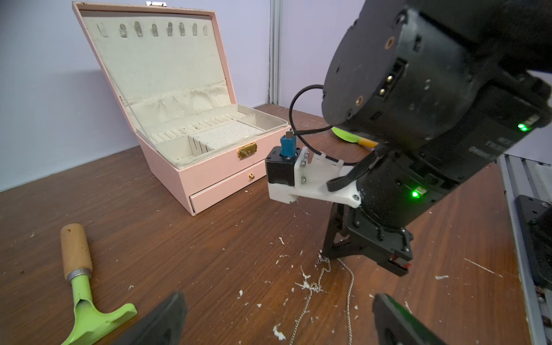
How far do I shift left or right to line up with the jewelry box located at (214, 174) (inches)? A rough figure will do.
Left: 4 inches
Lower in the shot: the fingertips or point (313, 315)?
Point (313, 315)
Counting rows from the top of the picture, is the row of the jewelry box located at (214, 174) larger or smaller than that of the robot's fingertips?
Smaller
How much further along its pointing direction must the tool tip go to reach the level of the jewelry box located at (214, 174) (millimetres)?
227 millimetres
